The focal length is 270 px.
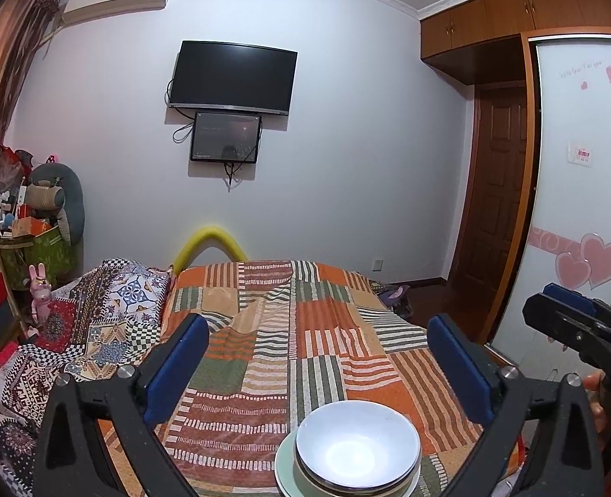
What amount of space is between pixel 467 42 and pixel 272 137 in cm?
153.9

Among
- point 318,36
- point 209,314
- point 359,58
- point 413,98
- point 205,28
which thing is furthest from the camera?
point 413,98

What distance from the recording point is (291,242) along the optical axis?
5.818ft

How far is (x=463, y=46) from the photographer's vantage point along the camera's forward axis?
1184 mm

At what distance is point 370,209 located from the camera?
6.247 feet

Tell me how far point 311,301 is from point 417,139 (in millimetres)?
1707

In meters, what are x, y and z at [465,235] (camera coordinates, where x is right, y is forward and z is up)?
(1.468, 2.118, 0.114)

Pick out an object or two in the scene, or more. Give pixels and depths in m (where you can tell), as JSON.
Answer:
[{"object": "pale green plate", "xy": [288, 485]}, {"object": "bed", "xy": [319, 340], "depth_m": 0.579}, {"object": "dark television", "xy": [232, 77], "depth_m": 1.251}, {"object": "white bowl", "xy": [357, 442], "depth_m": 0.274}, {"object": "smaller screen", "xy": [226, 137], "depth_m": 1.356}]

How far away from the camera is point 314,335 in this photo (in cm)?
60.0

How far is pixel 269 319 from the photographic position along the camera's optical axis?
2.245ft

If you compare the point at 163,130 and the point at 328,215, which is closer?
the point at 163,130

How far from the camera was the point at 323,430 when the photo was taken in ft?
0.92

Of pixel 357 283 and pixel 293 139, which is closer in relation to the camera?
pixel 357 283

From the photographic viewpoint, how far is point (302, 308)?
0.76 m

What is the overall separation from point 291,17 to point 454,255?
2.44m

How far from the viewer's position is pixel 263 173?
1.57 meters

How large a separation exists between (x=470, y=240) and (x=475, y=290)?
0.46 m

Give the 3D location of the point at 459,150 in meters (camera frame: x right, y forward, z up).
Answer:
(1.428, 2.043, 0.911)
